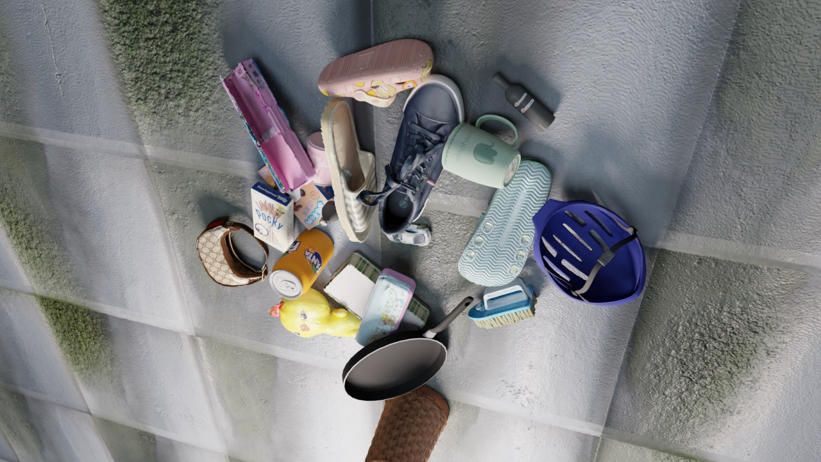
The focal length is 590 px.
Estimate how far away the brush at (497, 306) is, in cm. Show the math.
Edges: (467, 315), (534, 295)
Real span across the line of sight ~ 13.2 cm
Span in pixels = sqrt((534 - 467)**2 + (315 - 295)**2) = 70 px
Depth = focal length * real span / span in pixels = 590 * 13.2 / 70 = 111.3 cm
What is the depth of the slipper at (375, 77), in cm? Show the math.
Edges: (319, 91), (433, 53)
Real span across the line of sight ~ 18.9 cm
Span in pixels = sqrt((433 - 319)**2 + (91 - 53)**2) = 120 px
Depth = focal length * real span / span in pixels = 590 * 18.9 / 120 = 92.9 cm
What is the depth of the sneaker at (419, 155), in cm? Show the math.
Edges: (453, 80), (380, 228)
Real span across the line of sight ~ 27.1 cm
Span in pixels = sqrt((453 - 380)**2 + (228 - 80)**2) = 165 px
Depth = focal length * real span / span in pixels = 590 * 27.1 / 165 = 96.9 cm
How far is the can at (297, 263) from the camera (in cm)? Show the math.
Edges: (327, 235), (277, 293)
Real span across the line of sight ~ 15.0 cm
Span in pixels = sqrt((327 - 277)**2 + (293 - 235)**2) = 77 px
Depth = focal length * real span / span in pixels = 590 * 15.0 / 77 = 114.9 cm
